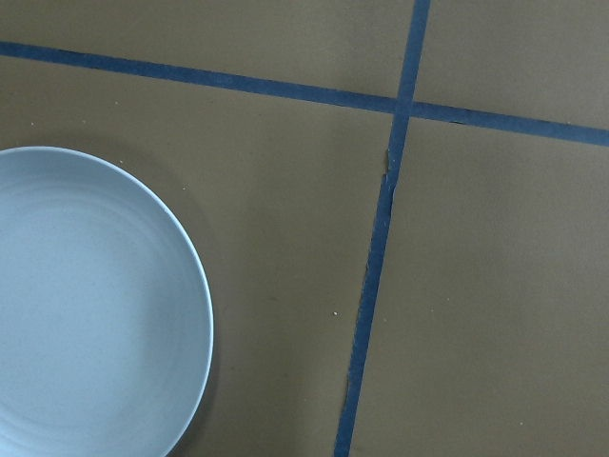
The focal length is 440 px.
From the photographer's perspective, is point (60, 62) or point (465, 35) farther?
point (60, 62)

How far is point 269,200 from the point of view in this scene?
29.2cm

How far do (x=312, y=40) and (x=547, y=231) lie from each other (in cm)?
19.5

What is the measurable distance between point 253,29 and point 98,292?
0.672 ft

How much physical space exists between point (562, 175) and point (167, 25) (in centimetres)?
27.6

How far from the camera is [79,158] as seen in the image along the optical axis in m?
0.28

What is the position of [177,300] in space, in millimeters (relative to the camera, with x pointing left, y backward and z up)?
(84, -289, -48)

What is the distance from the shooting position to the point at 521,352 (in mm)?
281

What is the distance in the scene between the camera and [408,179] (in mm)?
285

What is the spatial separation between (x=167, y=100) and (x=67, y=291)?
146mm

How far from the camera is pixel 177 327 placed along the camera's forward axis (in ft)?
0.95

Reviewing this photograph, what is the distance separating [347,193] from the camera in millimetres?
288

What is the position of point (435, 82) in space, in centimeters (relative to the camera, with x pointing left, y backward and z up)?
(-8.3, -28.3, 9.3)

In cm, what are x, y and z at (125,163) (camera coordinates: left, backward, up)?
(12.3, -29.9, 4.3)

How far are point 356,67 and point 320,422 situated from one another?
0.23m

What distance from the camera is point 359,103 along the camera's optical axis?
28.7 cm

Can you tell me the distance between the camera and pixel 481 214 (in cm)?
28.2

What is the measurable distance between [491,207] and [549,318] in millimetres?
80

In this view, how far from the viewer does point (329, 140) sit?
289 millimetres
